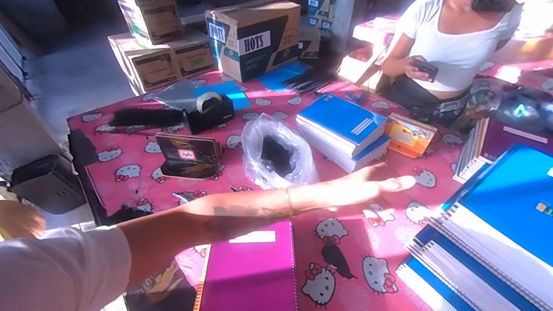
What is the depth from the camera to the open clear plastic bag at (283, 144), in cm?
79.3
